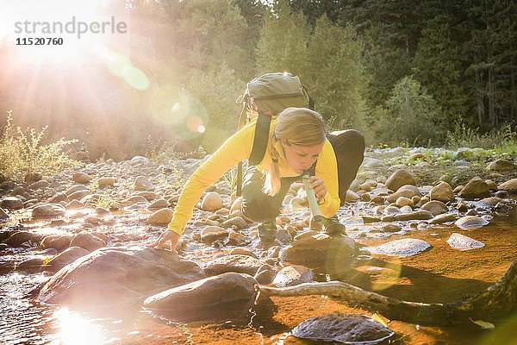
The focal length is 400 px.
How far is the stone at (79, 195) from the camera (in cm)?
617.2
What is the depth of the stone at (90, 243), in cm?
328.3
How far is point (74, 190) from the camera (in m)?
6.598
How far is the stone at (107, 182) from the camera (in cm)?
762.5
